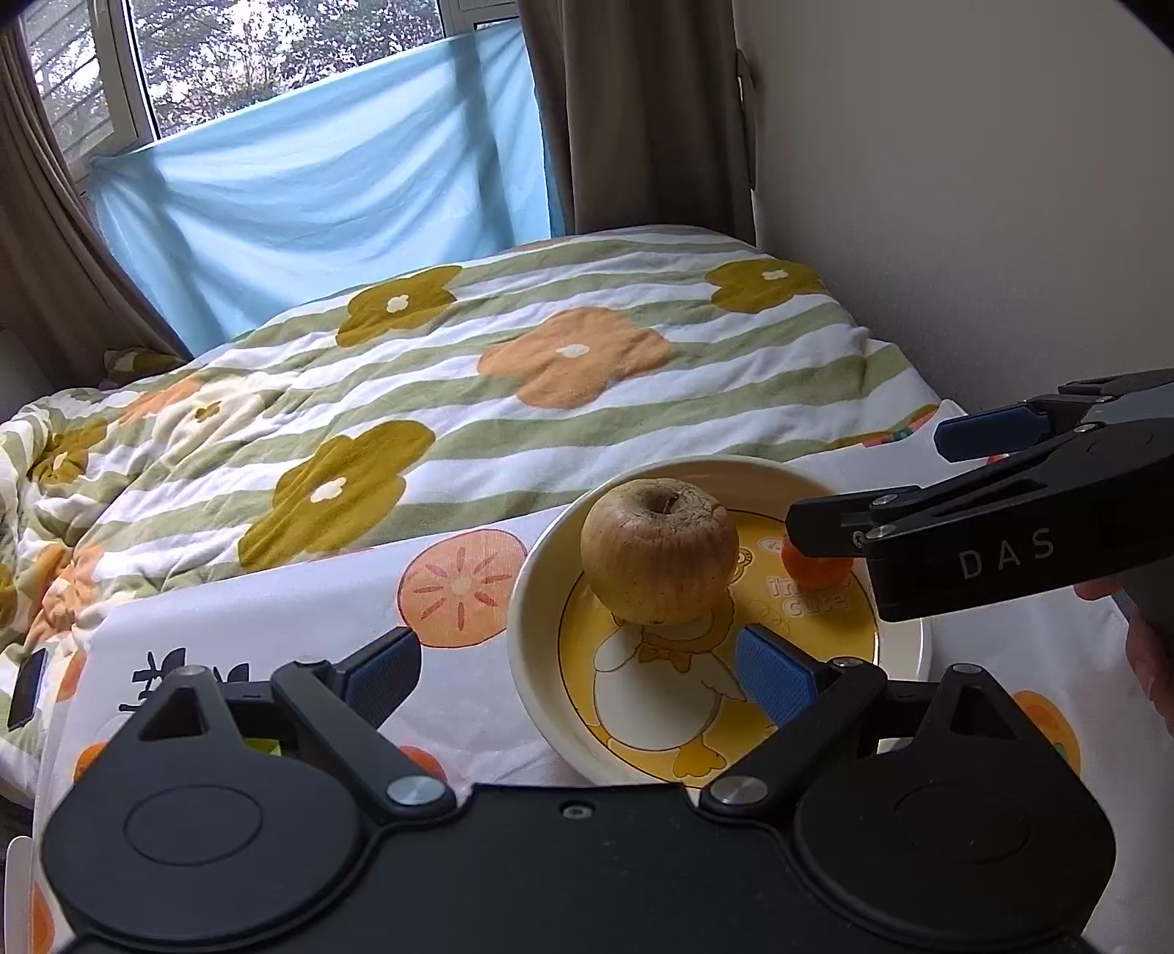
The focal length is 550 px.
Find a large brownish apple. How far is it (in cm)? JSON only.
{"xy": [658, 544], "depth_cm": 22.6}
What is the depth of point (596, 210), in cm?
125.0
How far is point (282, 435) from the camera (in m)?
0.809
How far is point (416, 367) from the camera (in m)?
0.852
